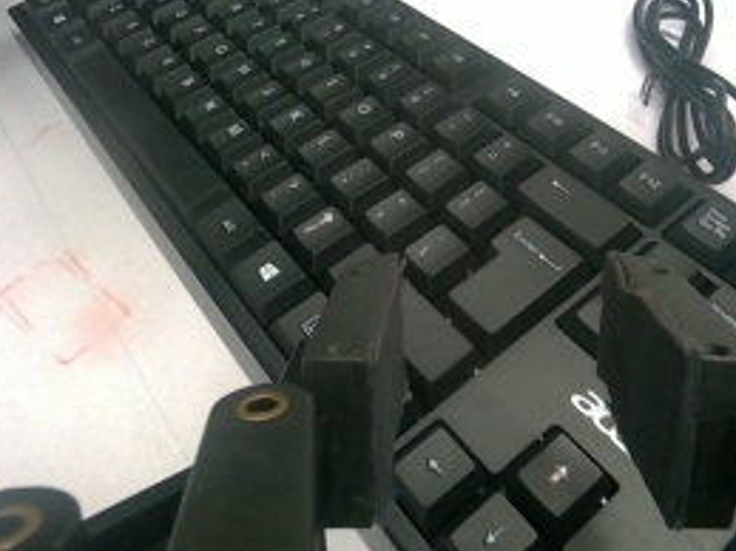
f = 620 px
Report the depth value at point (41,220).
9.2 inches

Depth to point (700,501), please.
2.8 inches

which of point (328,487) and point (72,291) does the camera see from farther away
Point (72,291)

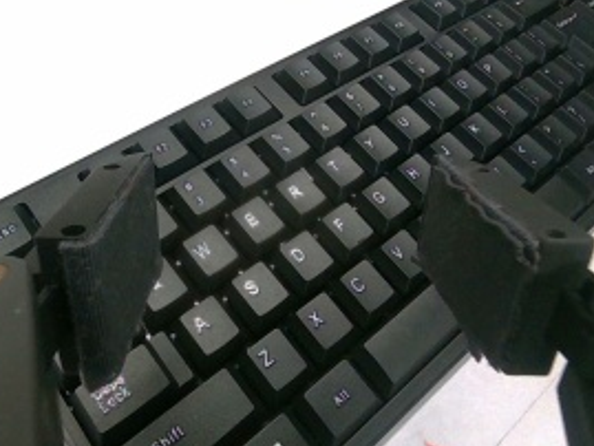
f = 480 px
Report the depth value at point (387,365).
5.6 inches

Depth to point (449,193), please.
4.0 inches

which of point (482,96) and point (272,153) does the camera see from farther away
Point (482,96)

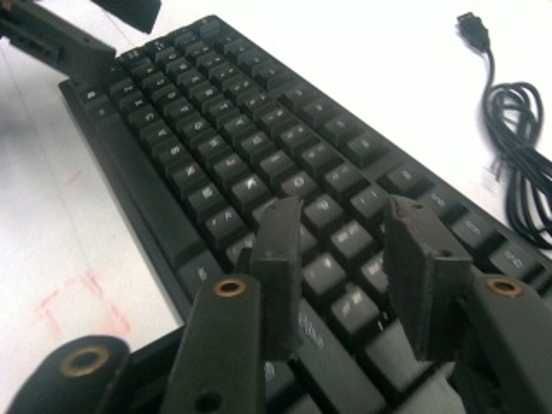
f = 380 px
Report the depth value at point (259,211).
6.7 inches

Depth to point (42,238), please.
8.1 inches

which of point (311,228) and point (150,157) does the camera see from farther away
Point (150,157)

